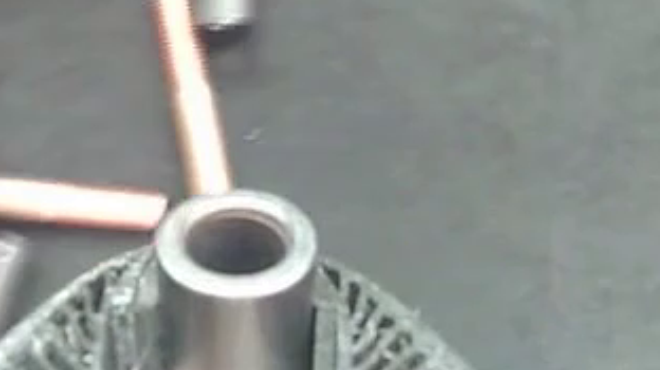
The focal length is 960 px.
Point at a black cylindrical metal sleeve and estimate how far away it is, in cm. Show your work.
Location: (233, 250)
Opposite edges: (163, 342), (312, 342)
Size in pixels = 312 - 163 = 149 px
True size: about 1.9 cm
Distance from the camera = focal length * true size / size in pixels = 960 * 1.9 / 149 = 12.2 cm
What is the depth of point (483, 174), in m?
0.262
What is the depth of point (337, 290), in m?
0.123
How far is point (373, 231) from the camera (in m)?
0.265
